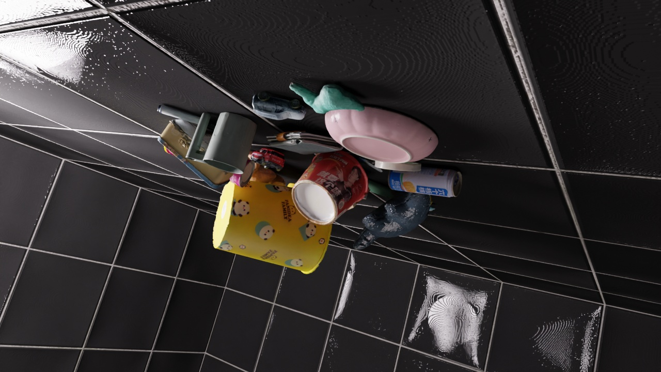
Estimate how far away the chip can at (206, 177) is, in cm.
112.1
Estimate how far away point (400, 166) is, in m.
0.884
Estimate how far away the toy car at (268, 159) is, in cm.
113.1
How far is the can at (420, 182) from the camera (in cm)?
92.6
